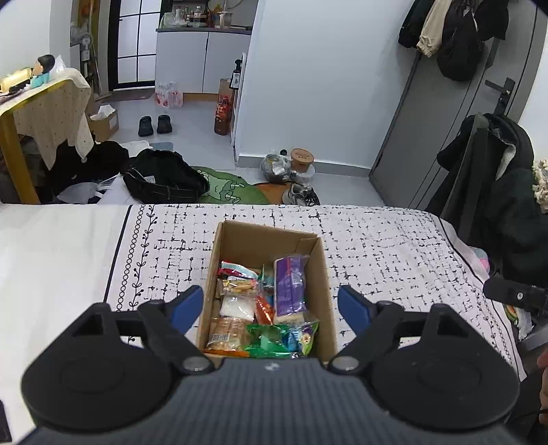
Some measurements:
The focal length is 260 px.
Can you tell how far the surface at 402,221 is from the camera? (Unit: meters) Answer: 0.594 m
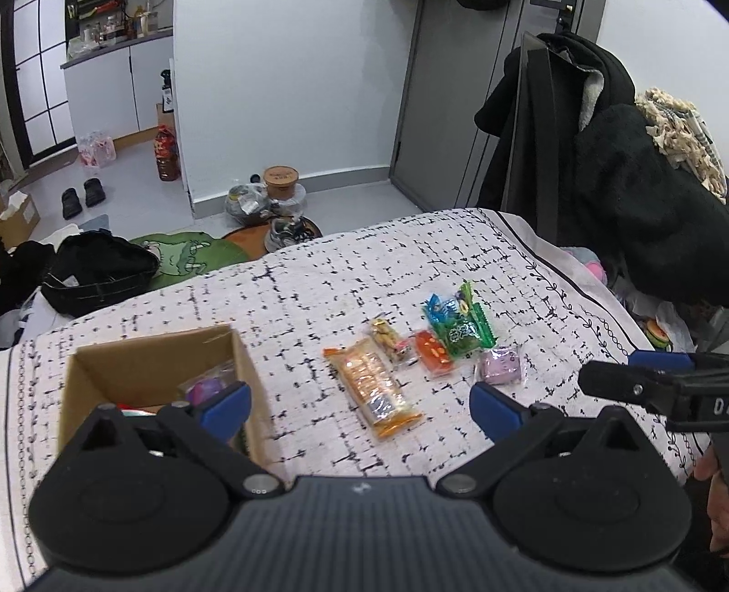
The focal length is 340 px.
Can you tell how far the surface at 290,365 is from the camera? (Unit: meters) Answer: 0.339 m
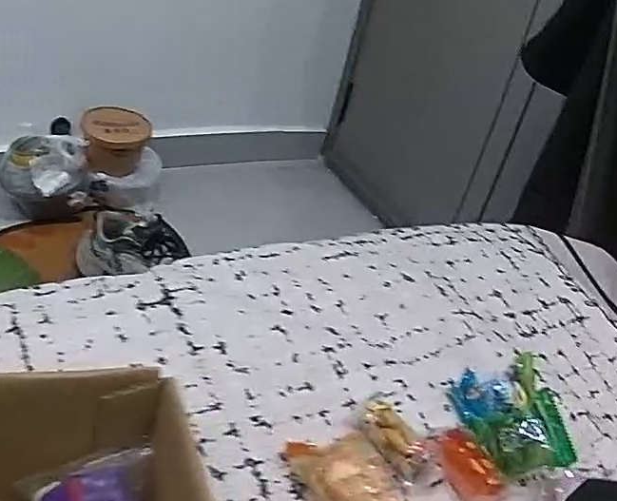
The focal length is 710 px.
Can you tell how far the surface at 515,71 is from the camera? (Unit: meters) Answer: 1.246 m
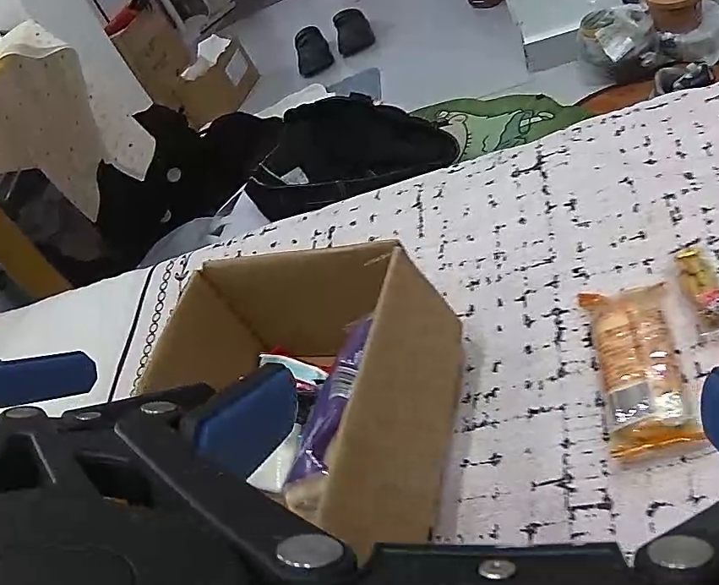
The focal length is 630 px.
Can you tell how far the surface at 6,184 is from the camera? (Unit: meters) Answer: 1.326 m
